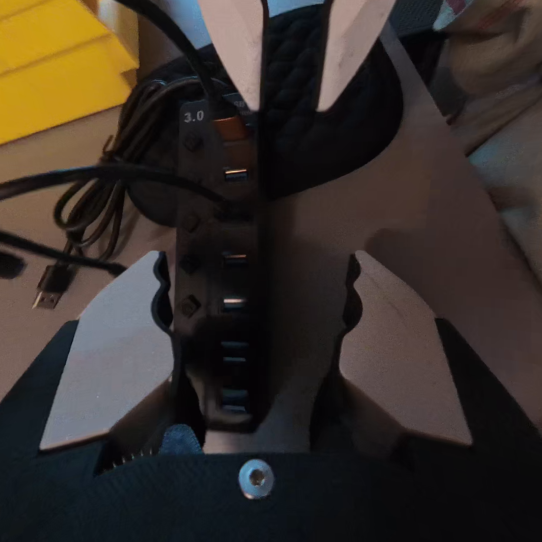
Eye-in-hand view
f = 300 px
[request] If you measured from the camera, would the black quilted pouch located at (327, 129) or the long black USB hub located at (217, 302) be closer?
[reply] The long black USB hub.
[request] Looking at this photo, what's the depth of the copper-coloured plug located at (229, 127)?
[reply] Around 14.7 cm.
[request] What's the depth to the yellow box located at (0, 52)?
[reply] Around 17.8 cm.
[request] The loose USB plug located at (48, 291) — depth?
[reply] Around 18.8 cm.
